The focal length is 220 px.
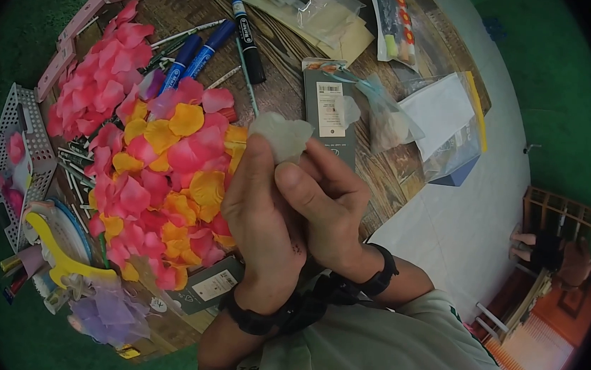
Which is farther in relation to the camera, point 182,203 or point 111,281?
point 111,281

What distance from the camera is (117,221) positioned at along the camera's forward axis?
0.786 ft

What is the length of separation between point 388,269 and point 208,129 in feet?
0.893

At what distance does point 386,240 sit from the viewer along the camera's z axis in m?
1.215

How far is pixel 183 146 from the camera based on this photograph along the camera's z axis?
0.764ft

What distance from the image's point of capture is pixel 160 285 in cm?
28.4

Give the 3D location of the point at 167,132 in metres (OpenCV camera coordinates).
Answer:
(-0.156, -0.065, 0.230)

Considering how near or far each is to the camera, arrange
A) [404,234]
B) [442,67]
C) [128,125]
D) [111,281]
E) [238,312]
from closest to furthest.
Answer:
[238,312] → [128,125] → [111,281] → [442,67] → [404,234]

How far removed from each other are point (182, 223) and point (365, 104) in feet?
0.989

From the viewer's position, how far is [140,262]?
288 millimetres

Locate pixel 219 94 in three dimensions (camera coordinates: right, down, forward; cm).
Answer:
(-9.7, -11.7, 25.2)

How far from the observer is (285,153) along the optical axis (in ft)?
0.550

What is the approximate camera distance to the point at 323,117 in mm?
271

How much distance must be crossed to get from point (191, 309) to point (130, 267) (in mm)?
133

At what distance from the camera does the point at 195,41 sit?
0.732ft

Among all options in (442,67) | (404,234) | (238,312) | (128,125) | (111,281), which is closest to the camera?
(238,312)

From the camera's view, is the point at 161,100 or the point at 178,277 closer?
the point at 161,100

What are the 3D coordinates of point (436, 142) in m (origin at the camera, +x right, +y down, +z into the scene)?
(0.240, -0.073, 0.310)

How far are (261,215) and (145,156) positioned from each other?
176 mm

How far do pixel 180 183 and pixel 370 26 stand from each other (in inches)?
14.30

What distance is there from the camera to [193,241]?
252 millimetres

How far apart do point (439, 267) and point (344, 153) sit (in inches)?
67.58
